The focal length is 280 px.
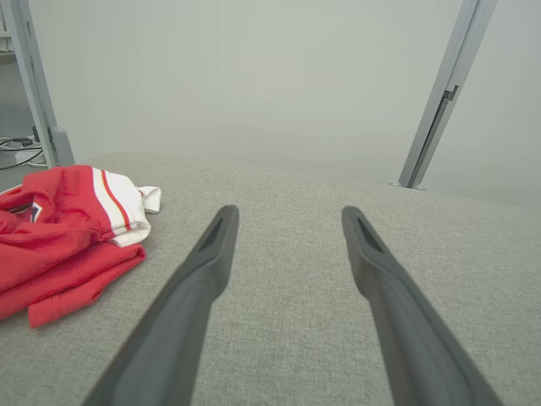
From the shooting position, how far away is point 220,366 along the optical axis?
182 mm

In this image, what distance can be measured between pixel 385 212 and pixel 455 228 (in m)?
0.090

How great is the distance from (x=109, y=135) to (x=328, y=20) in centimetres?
65.7

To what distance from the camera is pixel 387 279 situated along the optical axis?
7.1 centimetres

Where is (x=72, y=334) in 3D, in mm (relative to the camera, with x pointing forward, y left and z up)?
(196, 132, -88)

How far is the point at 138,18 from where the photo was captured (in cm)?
63.4

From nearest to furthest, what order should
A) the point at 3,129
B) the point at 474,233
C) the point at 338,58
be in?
the point at 474,233 → the point at 338,58 → the point at 3,129

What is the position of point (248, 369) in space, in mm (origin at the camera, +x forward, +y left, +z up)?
(180, 14, -107)

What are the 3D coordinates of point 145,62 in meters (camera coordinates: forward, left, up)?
(0.683, 0.302, 0.341)

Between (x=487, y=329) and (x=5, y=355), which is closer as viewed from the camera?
(x=5, y=355)

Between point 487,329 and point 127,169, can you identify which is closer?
point 487,329

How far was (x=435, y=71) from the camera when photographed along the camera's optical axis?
57.3cm

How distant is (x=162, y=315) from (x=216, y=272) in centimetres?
1.9

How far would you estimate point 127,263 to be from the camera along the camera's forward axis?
0.768ft

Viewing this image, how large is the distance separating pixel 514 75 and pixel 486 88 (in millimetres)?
64

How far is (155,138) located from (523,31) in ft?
3.004

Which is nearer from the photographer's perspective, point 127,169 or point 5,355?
point 5,355

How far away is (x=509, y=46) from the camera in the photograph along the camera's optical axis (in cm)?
52.3

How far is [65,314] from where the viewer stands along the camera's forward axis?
0.678 ft

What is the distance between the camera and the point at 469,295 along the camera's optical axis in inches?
9.14

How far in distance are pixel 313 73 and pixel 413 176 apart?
0.381 m

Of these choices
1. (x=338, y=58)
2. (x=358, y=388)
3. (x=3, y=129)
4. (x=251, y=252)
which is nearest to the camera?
(x=358, y=388)

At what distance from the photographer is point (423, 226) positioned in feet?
1.056
